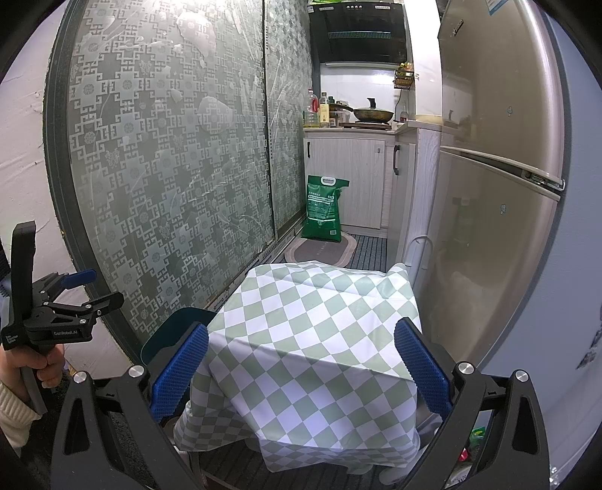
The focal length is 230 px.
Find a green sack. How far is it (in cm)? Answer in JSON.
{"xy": [323, 223], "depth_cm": 149.3}
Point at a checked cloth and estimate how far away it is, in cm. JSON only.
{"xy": [301, 369], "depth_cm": 24.3}
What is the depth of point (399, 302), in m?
0.315
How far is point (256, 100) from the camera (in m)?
0.858
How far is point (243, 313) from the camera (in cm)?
32.1
